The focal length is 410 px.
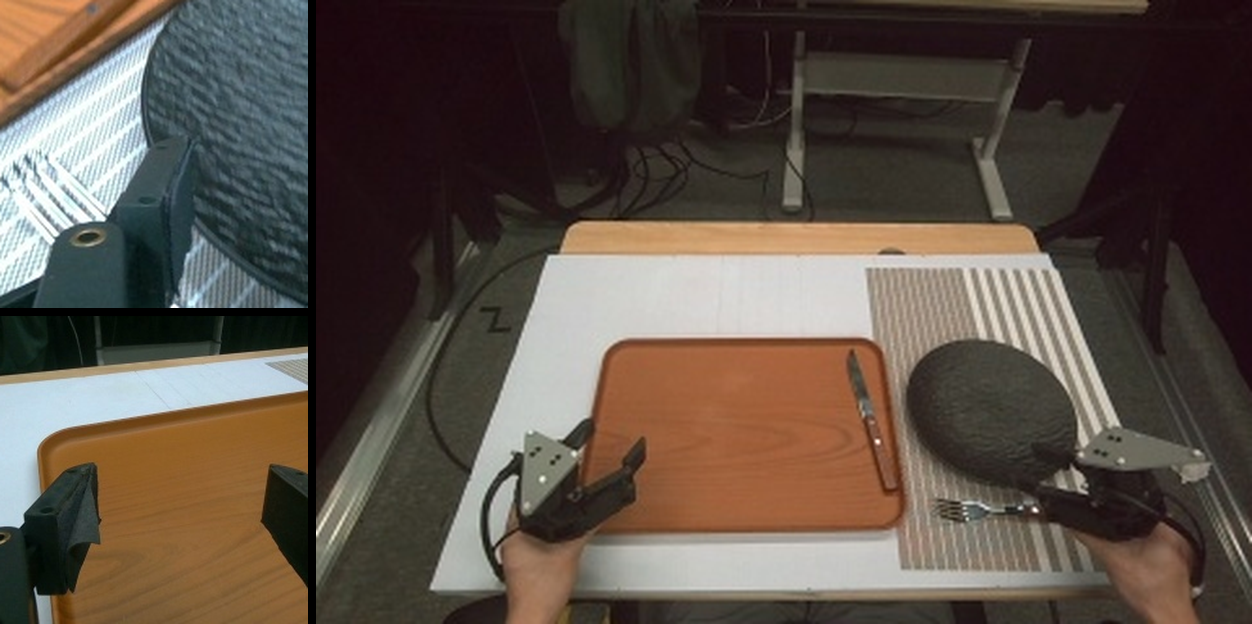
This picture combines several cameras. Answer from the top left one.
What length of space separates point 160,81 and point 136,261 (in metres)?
0.115

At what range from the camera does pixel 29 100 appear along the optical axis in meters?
0.200

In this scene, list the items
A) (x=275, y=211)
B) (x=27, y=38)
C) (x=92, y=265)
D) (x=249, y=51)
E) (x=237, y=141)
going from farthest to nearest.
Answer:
(x=27, y=38)
(x=249, y=51)
(x=237, y=141)
(x=275, y=211)
(x=92, y=265)

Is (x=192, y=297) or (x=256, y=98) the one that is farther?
(x=256, y=98)

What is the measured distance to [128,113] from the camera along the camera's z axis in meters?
0.202

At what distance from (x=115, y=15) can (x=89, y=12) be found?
0.049ft

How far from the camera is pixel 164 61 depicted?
0.187 meters

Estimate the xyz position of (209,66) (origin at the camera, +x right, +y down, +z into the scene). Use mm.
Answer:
(26, -41, 191)

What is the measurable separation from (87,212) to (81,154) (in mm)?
29

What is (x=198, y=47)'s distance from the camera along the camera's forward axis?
0.196 m

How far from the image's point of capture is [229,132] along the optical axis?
0.562 feet

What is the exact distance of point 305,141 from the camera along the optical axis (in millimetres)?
169

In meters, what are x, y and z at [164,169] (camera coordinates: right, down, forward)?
(0.003, 0.003, 0.088)

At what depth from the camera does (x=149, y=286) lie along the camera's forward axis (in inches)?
3.12

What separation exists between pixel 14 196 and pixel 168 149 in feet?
0.346

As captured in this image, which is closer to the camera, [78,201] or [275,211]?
[275,211]

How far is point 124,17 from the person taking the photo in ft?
0.771

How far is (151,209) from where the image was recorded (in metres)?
0.075

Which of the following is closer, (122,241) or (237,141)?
(122,241)

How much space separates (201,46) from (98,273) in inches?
5.99

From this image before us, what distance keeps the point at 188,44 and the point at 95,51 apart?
0.158ft

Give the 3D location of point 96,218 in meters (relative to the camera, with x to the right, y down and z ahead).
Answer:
(-0.022, 0.026, 0.172)

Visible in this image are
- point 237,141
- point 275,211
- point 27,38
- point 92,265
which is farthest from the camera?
point 27,38
